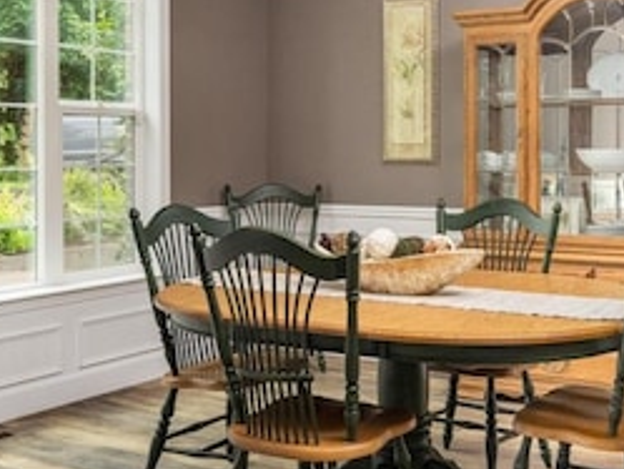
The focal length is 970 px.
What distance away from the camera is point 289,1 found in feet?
18.8

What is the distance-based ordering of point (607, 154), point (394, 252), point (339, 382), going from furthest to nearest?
point (339, 382) > point (607, 154) > point (394, 252)

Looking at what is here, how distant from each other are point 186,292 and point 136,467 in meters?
0.99

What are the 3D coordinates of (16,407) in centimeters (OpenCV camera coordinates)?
(-127, 75, 464)

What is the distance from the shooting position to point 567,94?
4.35 metres

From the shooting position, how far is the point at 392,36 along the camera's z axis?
531 centimetres

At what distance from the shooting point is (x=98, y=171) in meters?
5.10

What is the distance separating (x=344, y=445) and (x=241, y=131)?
10.9ft

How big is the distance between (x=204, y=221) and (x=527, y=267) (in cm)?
150

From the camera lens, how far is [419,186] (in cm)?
530

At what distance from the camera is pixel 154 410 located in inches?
186

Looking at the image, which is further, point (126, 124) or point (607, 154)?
point (126, 124)

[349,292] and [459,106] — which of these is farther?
[459,106]

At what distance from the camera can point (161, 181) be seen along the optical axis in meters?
5.27

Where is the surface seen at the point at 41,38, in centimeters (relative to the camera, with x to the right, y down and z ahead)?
(-124, -92, 471)

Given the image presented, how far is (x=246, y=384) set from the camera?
2.80m

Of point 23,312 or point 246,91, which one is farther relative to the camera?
point 246,91

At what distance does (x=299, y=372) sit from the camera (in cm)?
268

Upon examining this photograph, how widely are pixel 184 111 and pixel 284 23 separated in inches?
34.1

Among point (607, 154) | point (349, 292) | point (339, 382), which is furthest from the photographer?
point (339, 382)

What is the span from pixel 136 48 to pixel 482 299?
2.85 m

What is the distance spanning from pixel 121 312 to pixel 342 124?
61.7 inches

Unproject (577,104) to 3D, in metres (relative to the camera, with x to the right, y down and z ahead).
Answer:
(1.22, -0.60, 4.33)
